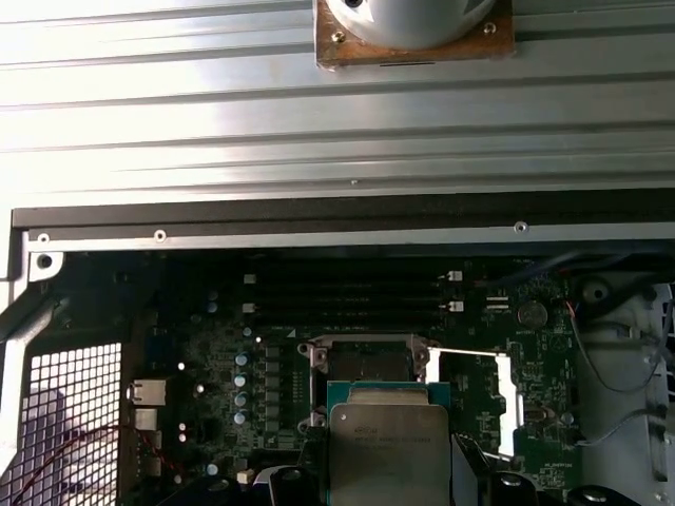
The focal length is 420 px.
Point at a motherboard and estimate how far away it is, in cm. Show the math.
Pixel: (258, 331)
Edge pixels: (146, 371), (575, 377)
Apparent span = √((575 - 146)² + (377 - 371)²) = 429 px
Real span ≈ 30.3 cm
Distance from the camera = focal length × real span / apparent span = 420 × 30.3 / 429 = 29.7 cm
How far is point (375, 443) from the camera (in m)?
0.137
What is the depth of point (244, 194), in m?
0.337
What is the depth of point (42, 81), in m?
0.358
